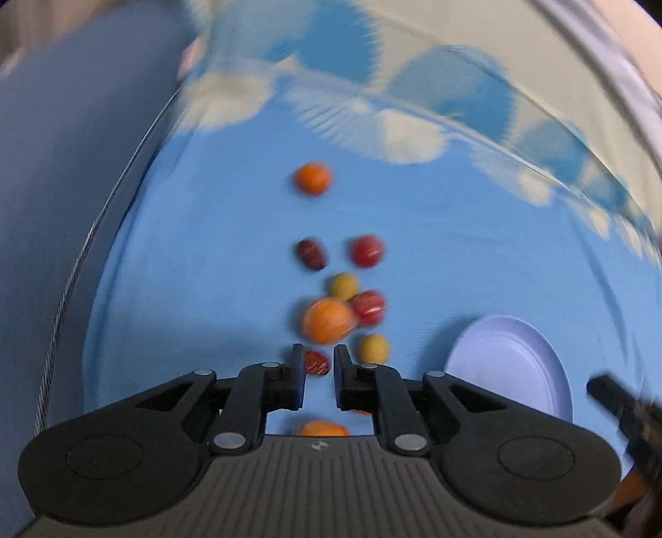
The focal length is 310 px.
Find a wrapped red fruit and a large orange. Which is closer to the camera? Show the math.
Wrapped red fruit: pixel (369, 307), depth ≈ 25.9 cm
Large orange: pixel (327, 320), depth ≈ 23.5 cm
Compare the depths: 23.5 < 25.9
Answer: large orange
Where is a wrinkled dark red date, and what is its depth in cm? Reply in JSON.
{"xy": [316, 362], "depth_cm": 23.2}
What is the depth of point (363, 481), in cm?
4.8
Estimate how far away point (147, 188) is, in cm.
27.9
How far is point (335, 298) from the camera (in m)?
0.249
